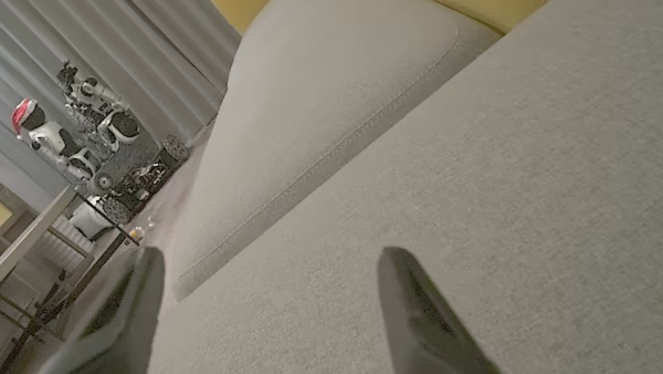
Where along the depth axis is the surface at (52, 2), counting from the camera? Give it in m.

about 3.578 m

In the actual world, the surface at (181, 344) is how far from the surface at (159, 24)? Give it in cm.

about 364.8 cm

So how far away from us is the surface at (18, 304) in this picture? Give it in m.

about 2.789 m

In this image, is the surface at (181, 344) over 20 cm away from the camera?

yes

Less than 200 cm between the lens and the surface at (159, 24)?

no

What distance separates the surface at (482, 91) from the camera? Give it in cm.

about 41.0 cm

